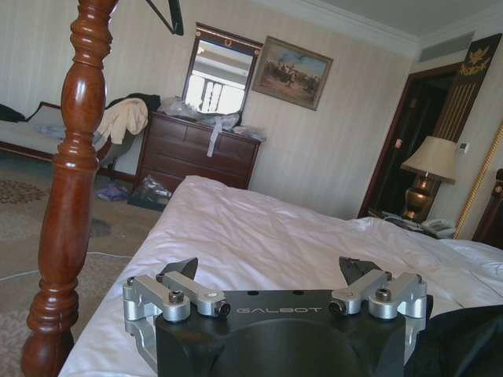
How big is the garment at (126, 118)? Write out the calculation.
Real size ~ 47.6 cm
Endpoints: (101, 134), (146, 107)
Size in pixels = sqrt((146 - 101)**2 + (134 - 107)**2) = 52 px
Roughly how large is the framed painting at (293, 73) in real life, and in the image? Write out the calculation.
Real size ~ 81.7 cm
Endpoints: (259, 62), (325, 84)
Size in pixels = sqrt((325 - 259)**2 + (84 - 62)**2) = 70 px
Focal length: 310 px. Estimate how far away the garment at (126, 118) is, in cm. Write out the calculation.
Depth = focal length * real size / size in pixels = 310 * 47.6 / 52 = 283.8 cm
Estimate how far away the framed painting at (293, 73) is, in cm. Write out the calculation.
Depth = focal length * real size / size in pixels = 310 * 81.7 / 70 = 361.8 cm
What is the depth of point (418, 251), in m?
1.42
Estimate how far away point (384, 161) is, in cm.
384.4
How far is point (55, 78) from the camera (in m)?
3.36
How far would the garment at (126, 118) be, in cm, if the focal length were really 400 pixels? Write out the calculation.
Depth = focal length * real size / size in pixels = 400 * 47.6 / 52 = 366.2 cm
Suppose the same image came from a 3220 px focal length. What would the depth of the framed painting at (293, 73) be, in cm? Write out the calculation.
Depth = focal length * real size / size in pixels = 3220 * 81.7 / 70 = 3758.2 cm
